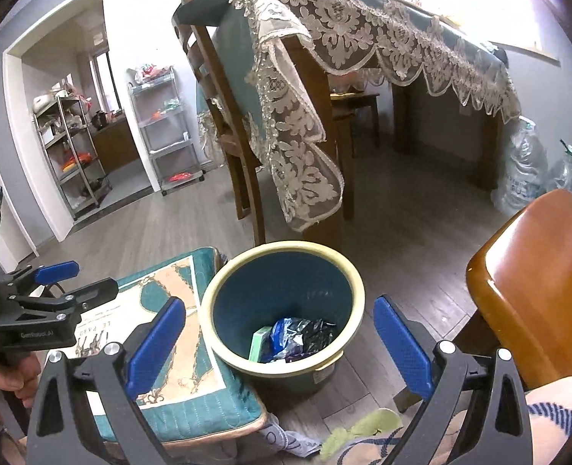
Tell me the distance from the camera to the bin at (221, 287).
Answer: ~39.9 cm
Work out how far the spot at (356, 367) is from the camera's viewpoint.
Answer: ~46.7 cm
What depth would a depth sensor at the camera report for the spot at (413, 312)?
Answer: ~54.8 cm
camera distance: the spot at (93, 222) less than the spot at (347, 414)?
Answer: no
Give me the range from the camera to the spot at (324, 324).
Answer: ~47.5 cm
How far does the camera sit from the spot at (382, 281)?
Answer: ~66.0 cm
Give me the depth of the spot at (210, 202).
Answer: ~128.8 cm
